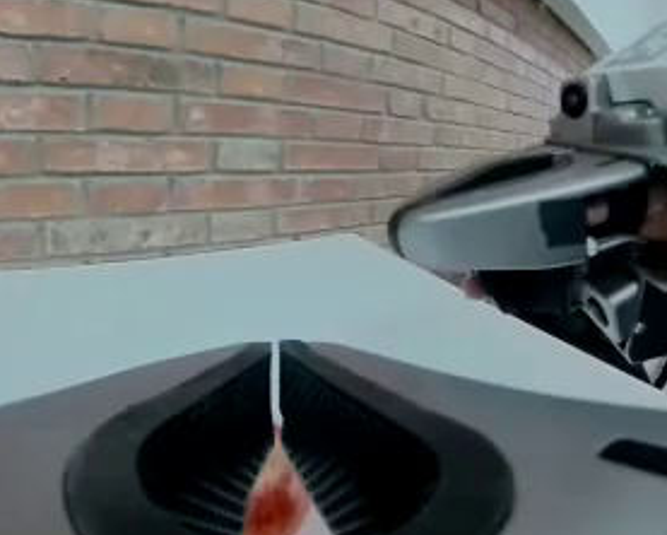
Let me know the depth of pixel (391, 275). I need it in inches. 23.1
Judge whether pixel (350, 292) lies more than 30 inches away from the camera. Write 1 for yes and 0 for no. 0
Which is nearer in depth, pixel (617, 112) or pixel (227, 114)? pixel (617, 112)
